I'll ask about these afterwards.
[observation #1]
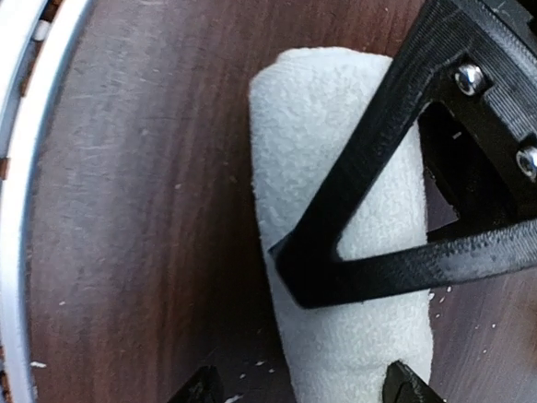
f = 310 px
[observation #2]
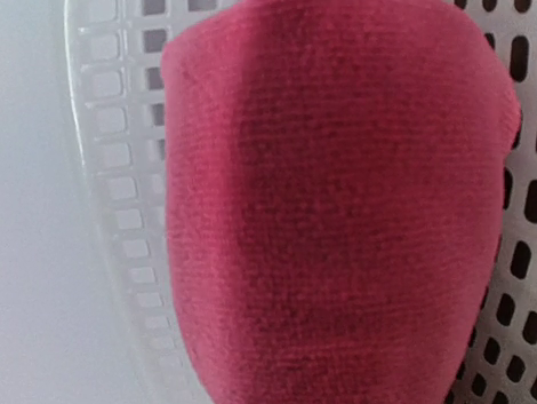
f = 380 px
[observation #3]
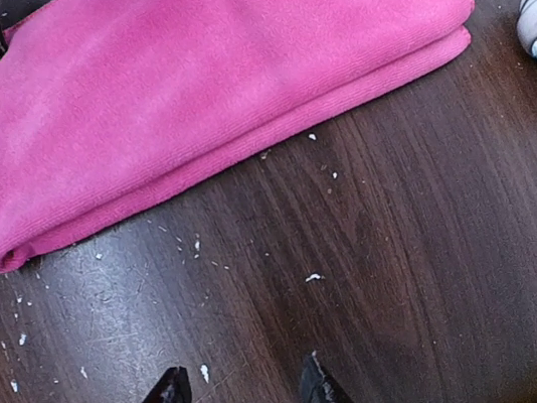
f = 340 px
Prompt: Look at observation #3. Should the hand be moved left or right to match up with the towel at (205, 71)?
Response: Easy: left.

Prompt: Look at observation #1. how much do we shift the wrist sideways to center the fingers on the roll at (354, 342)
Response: 15 mm to the right, more or less.

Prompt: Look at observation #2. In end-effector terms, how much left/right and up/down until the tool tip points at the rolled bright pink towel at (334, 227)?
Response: Just 1 mm to the right and 58 mm up.

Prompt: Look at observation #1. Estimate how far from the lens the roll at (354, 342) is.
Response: Close to 85 mm.

